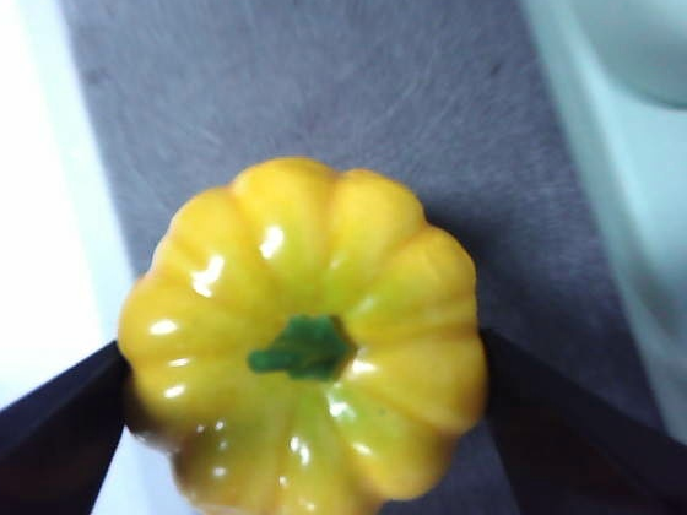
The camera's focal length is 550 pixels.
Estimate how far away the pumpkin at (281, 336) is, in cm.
10.2
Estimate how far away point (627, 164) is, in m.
0.125
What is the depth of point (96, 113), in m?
0.212
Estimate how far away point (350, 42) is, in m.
0.196
